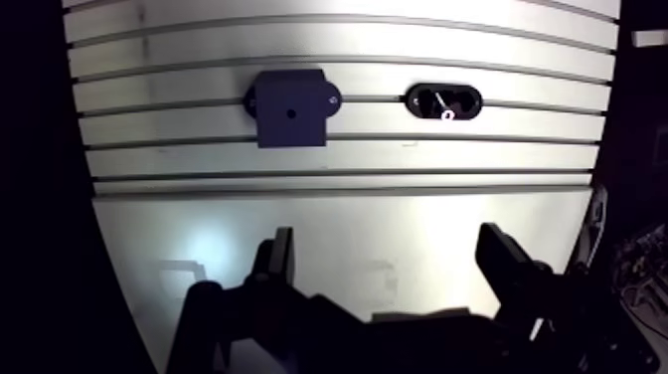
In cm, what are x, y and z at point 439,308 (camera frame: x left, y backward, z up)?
(-20.5, -60.6, -20.1)

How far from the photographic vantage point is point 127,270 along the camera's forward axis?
1.815 ft

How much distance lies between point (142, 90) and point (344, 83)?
0.258 metres

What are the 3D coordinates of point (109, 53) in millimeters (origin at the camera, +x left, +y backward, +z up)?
(271, -416, 178)

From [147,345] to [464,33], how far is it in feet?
2.432

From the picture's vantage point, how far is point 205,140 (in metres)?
0.483

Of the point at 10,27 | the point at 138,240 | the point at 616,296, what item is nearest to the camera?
the point at 10,27

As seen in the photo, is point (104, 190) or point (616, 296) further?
point (616, 296)

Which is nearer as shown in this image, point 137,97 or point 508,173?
point 137,97

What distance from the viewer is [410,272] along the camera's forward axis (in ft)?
1.865

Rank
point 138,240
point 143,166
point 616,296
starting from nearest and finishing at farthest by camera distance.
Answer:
1. point 143,166
2. point 138,240
3. point 616,296

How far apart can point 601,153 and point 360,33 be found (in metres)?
0.452

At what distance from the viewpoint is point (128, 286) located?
56.9 centimetres

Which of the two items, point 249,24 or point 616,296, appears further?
point 616,296

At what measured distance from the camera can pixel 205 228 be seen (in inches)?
20.57

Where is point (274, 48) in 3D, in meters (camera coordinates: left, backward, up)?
(0.053, -0.428, 0.169)

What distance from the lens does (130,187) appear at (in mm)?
503

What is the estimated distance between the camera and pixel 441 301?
0.600 m

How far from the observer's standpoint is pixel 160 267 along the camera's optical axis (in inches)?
21.73

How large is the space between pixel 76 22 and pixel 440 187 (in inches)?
21.74

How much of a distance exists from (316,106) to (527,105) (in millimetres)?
308

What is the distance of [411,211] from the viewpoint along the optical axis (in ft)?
1.710

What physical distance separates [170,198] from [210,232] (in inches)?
2.94
